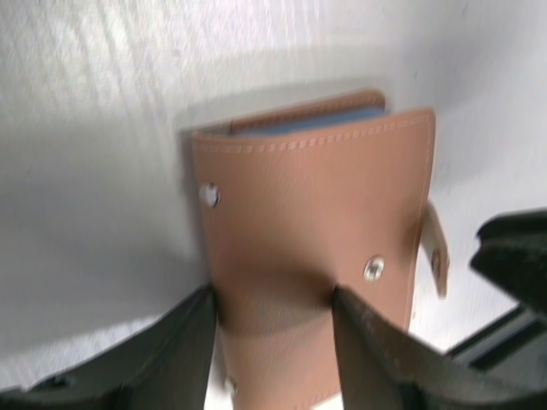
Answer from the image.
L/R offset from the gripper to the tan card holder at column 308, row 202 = right by 11 millimetres
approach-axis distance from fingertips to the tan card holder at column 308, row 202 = 12 millimetres
